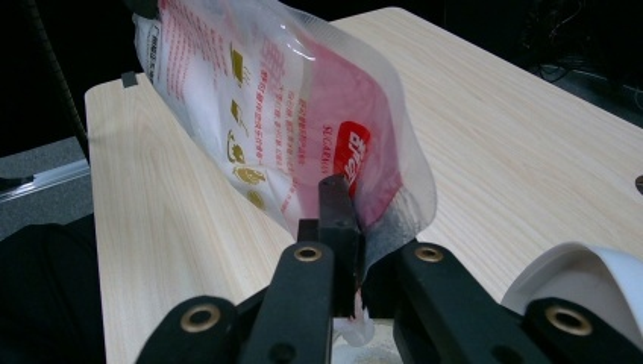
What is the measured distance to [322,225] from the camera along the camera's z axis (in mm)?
81

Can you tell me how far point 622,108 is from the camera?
1375 mm

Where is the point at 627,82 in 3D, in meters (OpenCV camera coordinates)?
(1.292, -0.418, 1.384)

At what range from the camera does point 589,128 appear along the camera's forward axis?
398 millimetres

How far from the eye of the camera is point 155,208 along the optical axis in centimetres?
34.0

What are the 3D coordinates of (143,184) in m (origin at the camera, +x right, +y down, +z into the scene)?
(-0.197, 0.003, 0.364)

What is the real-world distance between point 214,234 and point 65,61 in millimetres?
1022

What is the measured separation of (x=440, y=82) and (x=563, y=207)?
23.9cm

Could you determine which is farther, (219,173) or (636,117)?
(636,117)

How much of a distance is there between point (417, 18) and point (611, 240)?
499mm

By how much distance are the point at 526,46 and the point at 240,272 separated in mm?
1715

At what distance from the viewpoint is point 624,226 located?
0.996 feet

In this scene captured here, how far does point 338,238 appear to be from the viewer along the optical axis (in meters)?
0.079

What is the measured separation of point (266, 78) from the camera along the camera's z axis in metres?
0.134

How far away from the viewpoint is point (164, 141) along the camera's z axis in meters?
0.412

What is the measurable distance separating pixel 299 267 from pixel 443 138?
0.367m

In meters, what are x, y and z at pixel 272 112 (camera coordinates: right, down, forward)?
(-0.021, -0.030, 0.143)

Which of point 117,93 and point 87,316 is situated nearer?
point 87,316

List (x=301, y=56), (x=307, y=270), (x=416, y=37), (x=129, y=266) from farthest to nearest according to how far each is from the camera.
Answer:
(x=416, y=37)
(x=129, y=266)
(x=301, y=56)
(x=307, y=270)

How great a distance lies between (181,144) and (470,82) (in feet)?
1.335

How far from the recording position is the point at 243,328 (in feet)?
0.208

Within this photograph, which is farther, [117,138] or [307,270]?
[117,138]

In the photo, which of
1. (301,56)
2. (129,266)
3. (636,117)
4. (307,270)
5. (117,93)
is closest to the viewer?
(307,270)
